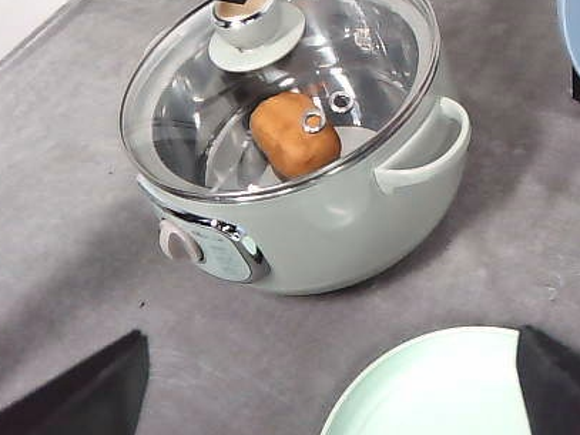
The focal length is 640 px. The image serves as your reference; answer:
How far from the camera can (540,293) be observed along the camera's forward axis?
0.44 meters

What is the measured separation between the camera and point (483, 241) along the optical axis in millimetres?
477

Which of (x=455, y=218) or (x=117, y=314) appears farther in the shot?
(x=117, y=314)

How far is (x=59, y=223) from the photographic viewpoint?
25.75 inches

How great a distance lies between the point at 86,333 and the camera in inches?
21.94

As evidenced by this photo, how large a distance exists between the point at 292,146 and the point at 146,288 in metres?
0.19

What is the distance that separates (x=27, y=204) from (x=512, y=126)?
0.49m

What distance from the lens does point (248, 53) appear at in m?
0.43

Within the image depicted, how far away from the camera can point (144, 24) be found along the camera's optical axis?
83.1 cm

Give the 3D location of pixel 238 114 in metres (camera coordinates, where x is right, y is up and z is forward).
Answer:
(-0.042, 0.084, 0.529)

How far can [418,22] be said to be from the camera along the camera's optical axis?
0.44 m

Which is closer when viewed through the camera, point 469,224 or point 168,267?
point 469,224

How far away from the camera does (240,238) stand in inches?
16.66

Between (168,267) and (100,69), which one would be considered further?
(100,69)

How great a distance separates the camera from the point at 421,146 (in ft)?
1.33

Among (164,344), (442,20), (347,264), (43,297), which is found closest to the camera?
(347,264)

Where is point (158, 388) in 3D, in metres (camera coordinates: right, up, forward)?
(-0.098, -0.129, 0.500)

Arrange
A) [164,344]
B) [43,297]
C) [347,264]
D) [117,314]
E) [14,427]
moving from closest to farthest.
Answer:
1. [14,427]
2. [347,264]
3. [164,344]
4. [117,314]
5. [43,297]

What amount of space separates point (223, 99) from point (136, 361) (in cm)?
42.3

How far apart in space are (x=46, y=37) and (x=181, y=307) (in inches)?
20.99

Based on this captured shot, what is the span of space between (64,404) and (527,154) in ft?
1.57

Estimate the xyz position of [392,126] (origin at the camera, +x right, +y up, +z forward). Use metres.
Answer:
(0.064, 0.057, 0.395)

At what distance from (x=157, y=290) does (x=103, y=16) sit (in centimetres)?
48.2
